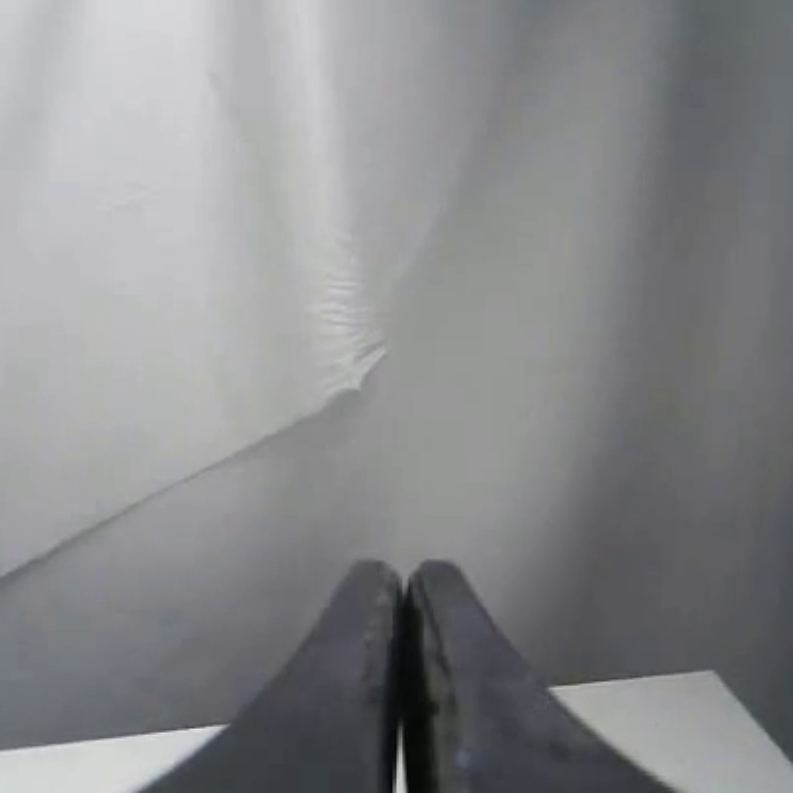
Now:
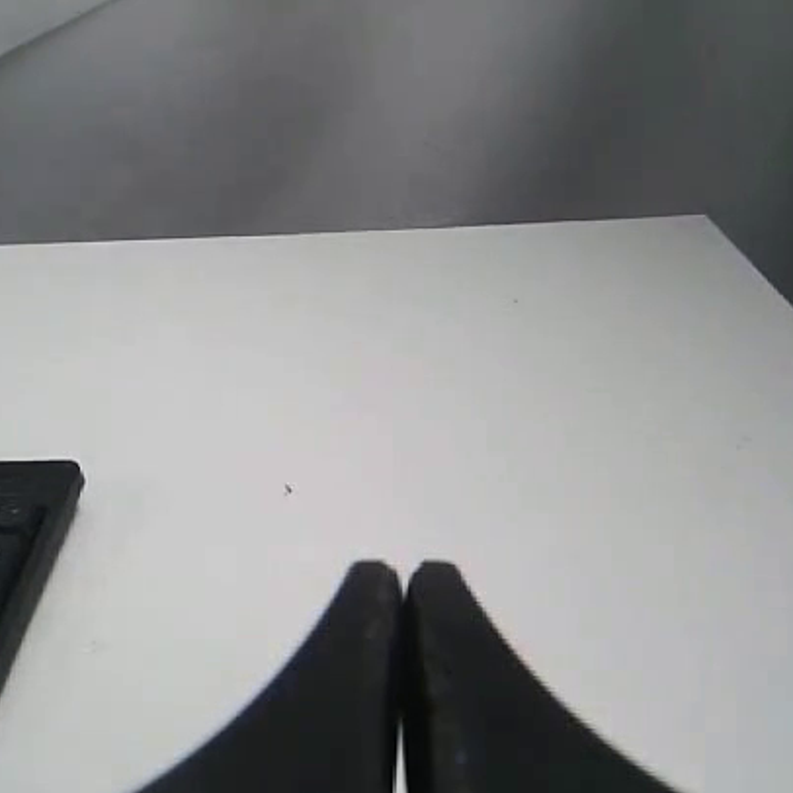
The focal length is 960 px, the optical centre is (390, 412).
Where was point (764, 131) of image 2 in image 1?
[754, 571]
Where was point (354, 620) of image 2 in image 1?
on the gripper
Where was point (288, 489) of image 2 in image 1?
out of view
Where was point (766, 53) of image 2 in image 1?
[744, 507]
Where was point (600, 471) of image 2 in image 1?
out of view
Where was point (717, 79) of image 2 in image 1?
[703, 529]
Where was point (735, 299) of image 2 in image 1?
[748, 790]
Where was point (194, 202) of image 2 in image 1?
[229, 655]
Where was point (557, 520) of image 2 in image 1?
out of view
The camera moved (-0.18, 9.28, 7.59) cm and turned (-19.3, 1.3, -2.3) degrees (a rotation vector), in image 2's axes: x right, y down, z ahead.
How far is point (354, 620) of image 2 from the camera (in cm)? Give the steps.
Match in image 1: it moves with the camera, so can't triangulate
Depth ≈ 9.8 cm
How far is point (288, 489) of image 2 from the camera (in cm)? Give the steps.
Match in image 1: out of view, so can't triangulate
Depth ≈ 41.0 cm
